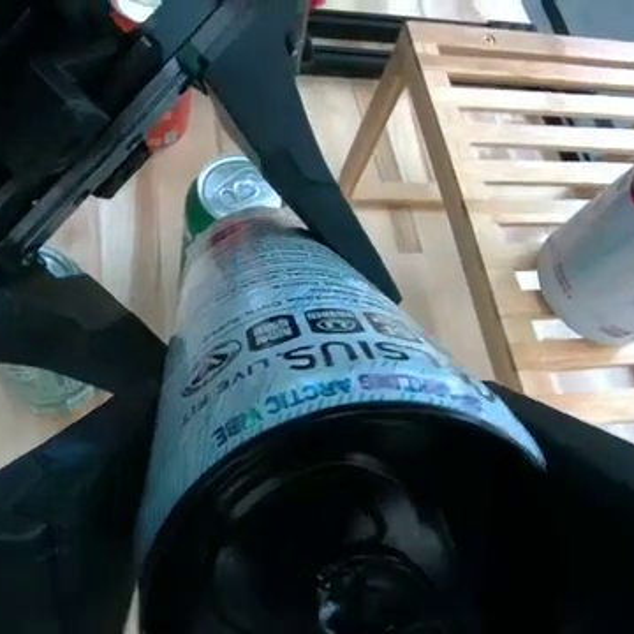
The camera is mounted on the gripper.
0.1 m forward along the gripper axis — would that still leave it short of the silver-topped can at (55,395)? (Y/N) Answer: Y
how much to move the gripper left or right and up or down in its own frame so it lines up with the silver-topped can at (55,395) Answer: Left: 0.140 m, down: 0.104 m
